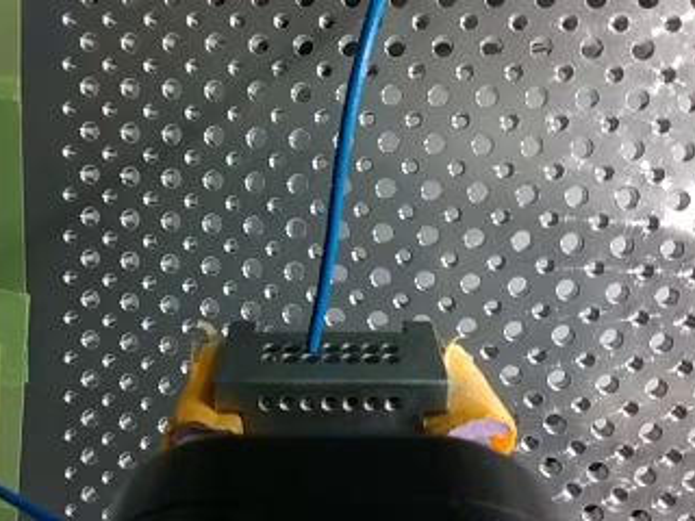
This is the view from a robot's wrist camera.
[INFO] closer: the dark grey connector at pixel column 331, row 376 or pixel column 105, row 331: the dark grey connector at pixel column 331, row 376
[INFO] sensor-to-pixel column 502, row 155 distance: 285 millimeters
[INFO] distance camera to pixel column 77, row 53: 303 millimeters
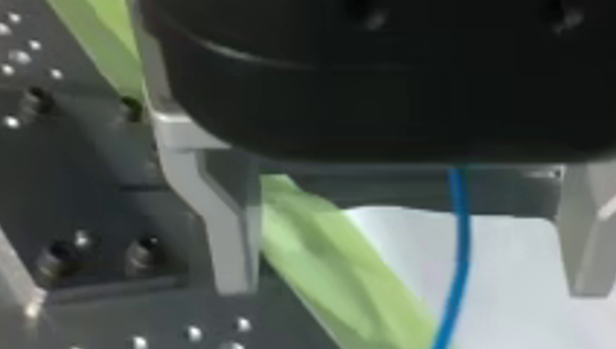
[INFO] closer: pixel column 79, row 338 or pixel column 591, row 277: pixel column 591, row 277
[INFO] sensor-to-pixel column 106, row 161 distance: 324 millimeters
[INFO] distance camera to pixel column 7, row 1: 391 millimeters
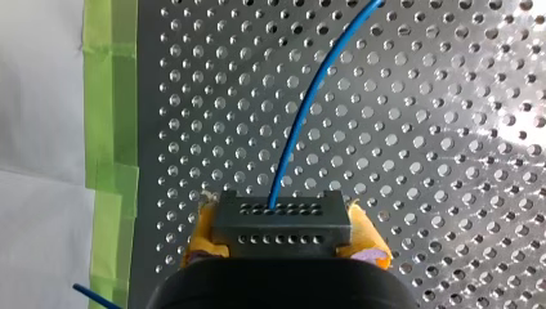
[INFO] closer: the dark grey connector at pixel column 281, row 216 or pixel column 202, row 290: pixel column 202, row 290
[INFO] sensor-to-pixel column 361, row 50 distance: 296 millimeters
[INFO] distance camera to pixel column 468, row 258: 302 millimeters
